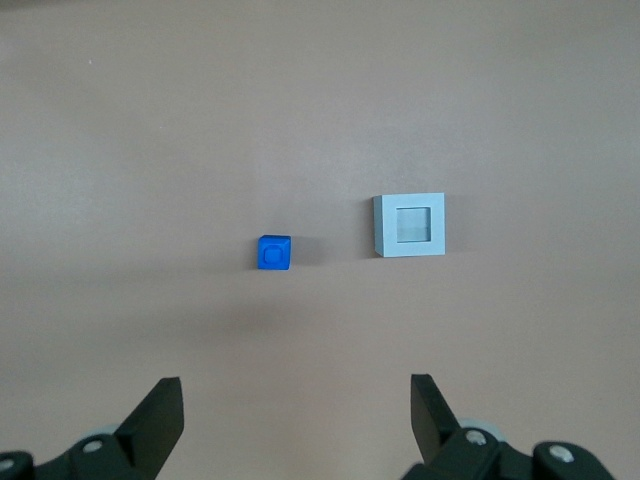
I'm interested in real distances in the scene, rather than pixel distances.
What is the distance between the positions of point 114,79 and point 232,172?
23.5cm

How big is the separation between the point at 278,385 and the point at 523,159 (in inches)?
21.95

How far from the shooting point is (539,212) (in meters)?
0.64

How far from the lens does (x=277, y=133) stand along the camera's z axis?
61.8 cm

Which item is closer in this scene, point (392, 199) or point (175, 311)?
point (392, 199)

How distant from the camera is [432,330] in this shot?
25.70 inches

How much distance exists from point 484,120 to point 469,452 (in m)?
0.63

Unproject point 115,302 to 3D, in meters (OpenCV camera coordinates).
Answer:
(-0.345, 0.102, 0.632)

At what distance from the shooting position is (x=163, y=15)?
0.60m

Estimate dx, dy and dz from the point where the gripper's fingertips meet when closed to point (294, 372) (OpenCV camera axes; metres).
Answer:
(-0.041, 0.170, 0.496)

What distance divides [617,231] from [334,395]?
0.56m

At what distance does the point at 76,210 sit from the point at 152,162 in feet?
0.48

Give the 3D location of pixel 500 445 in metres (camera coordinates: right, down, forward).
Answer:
(0.044, 0.051, 0.096)

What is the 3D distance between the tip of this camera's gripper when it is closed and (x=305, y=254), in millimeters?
482

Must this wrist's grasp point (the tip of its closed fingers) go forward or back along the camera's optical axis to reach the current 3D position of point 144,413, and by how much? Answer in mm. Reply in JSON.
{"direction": "back", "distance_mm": 31}

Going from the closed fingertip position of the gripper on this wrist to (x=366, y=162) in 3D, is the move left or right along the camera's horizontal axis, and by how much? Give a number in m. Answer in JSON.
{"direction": "right", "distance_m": 0.078}

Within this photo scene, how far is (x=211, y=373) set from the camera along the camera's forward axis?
647 millimetres

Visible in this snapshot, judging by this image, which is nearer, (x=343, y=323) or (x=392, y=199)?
(x=392, y=199)

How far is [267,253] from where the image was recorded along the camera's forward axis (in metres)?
0.56

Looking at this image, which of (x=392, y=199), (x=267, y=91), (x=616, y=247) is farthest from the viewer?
(x=616, y=247)

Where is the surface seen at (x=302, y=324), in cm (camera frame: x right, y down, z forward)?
(-3.7, 14.0, 64.5)

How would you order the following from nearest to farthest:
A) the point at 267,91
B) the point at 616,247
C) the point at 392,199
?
the point at 392,199 → the point at 267,91 → the point at 616,247

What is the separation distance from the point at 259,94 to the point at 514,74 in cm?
41.5

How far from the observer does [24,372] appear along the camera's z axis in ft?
2.09

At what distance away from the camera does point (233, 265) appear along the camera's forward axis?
2.078 ft

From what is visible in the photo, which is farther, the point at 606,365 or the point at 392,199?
the point at 606,365

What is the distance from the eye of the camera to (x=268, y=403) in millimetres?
654
